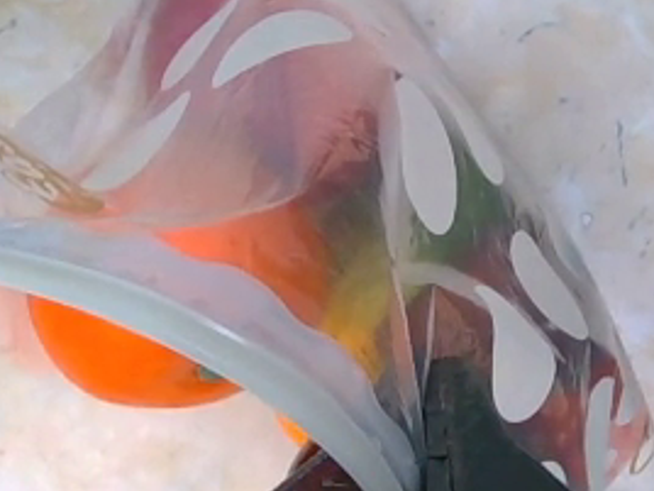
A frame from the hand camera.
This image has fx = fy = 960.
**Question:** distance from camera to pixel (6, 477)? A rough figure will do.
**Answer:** 35 centimeters

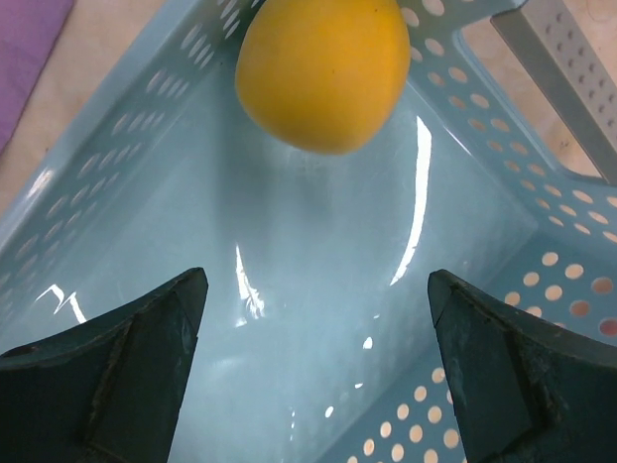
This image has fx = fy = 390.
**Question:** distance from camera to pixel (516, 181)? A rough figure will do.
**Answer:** 20 centimeters

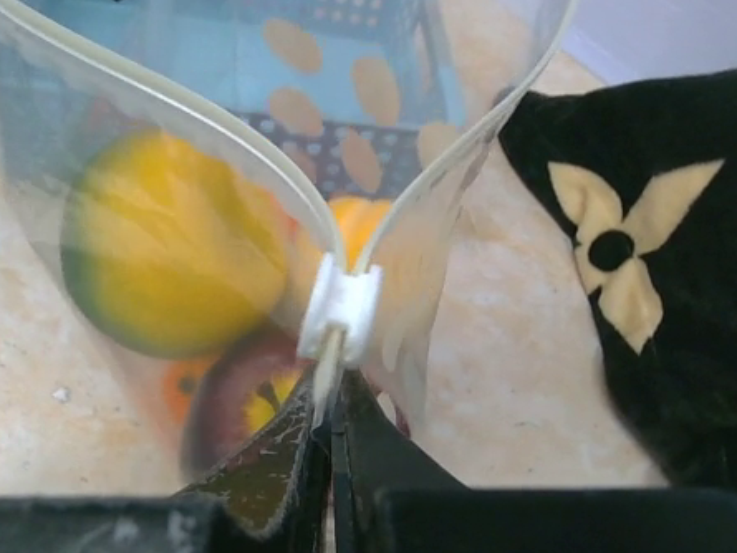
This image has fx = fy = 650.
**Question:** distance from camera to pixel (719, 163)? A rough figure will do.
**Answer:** 38 centimeters

